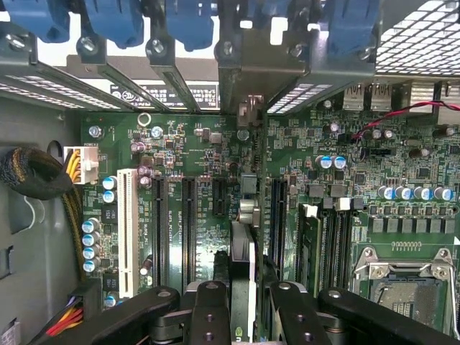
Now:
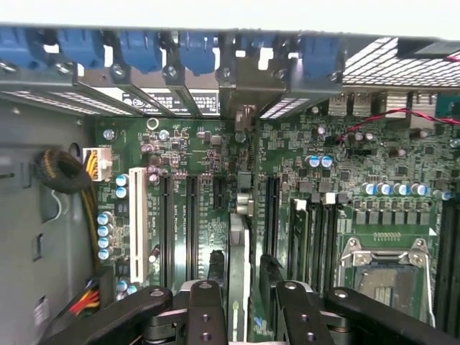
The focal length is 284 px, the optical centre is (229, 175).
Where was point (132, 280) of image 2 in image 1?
[121, 295]
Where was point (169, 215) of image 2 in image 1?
[163, 222]
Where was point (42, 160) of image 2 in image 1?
[9, 161]
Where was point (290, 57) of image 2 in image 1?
[309, 28]
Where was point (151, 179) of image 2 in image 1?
[142, 181]
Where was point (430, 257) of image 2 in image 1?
[455, 269]
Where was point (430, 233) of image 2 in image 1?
[455, 243]
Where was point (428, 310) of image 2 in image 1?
[452, 328]
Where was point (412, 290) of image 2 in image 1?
[435, 306]
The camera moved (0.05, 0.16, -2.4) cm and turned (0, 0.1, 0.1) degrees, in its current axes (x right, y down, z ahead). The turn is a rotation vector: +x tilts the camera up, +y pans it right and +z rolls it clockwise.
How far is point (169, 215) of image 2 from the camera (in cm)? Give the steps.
Same point in image 1: (163, 222)
Lens distortion: small
Corrected for the turn = (163, 222) rotated by (0, -0.1, -0.1) degrees = (163, 222)
Shift in y = 222 - 215 = 7 px, too small to triangulate
Depth by eye ≈ 22.0 cm
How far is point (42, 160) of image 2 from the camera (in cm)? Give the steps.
Same point in image 1: (9, 161)
Lens distortion: small
Corrected for the turn = (9, 161) rotated by (0, -0.1, -0.1) degrees = (8, 161)
Shift in x = 8 - 42 = -34 px
Pixels from centre = 8 - 229 = -221 px
Depth = (focal length · move right - pixels from centre · move ahead) / shift = (284 · 0.05 - (-221) · (-2.4)) / (-34) = (14.2 - 530.4) / (-34) = -516.2 / (-34) = 15.2 cm
